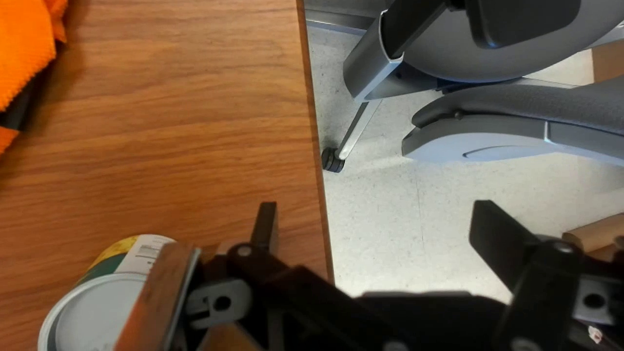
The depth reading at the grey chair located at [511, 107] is 338 millimetres.
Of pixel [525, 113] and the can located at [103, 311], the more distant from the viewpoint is pixel [525, 113].
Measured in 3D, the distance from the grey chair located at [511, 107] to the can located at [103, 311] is 356 millimetres.
